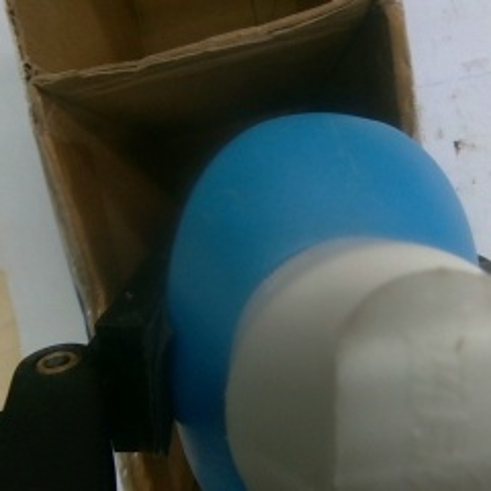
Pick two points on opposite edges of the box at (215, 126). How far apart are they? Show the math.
True span ≈ 9.8 cm
Opposite edges: (46, 163), (410, 85)
Span in pixels = √((410 - 46)² + (163 - 85)²) = 372 px
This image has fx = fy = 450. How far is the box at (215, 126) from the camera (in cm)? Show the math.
Depth = focal length · true span / span in pixels = 450 · 9.8 / 372 = 11.9 cm
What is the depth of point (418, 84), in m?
0.276
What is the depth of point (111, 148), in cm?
16.3
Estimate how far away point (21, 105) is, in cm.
28.3
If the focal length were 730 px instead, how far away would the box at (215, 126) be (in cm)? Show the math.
Depth = focal length · true span / span in pixels = 730 · 9.8 / 372 = 19.2 cm
